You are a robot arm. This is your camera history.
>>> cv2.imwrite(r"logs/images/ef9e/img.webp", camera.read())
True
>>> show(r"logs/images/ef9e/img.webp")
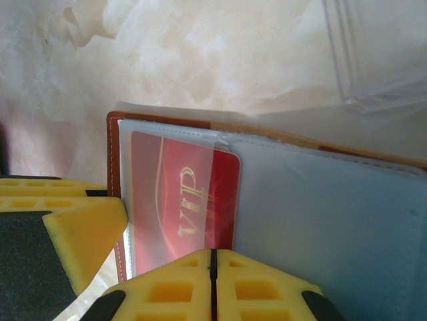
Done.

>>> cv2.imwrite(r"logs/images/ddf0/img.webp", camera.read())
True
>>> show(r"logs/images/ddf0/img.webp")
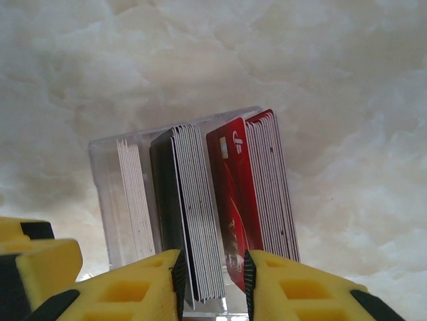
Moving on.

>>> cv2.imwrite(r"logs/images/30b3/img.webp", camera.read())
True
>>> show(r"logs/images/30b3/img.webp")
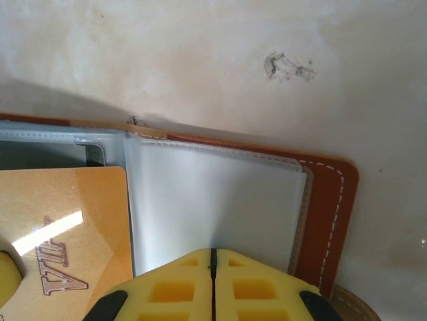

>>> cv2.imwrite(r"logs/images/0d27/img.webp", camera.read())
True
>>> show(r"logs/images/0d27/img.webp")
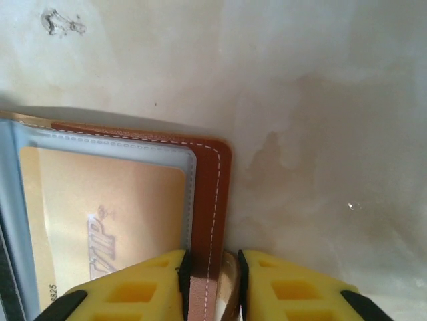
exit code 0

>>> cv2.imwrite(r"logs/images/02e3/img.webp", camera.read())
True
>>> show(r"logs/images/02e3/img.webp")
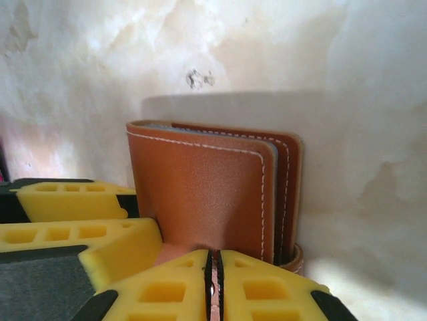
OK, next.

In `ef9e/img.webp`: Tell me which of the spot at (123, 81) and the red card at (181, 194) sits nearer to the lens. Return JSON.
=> {"estimate": "red card at (181, 194)"}
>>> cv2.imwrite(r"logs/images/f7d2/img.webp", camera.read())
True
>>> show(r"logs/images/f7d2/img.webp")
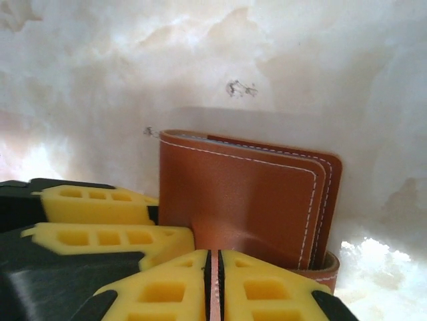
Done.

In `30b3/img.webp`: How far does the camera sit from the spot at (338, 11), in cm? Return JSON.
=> {"estimate_cm": 6.3}
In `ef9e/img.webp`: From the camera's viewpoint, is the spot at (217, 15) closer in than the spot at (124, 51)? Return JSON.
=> {"estimate": true}
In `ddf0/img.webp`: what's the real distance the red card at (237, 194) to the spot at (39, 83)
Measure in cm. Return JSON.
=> {"estimate_cm": 18.3}
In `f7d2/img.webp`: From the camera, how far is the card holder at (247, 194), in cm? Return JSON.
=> {"estimate_cm": 10.1}
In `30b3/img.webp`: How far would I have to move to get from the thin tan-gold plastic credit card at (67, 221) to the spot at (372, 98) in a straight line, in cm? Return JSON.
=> {"estimate_cm": 10.3}
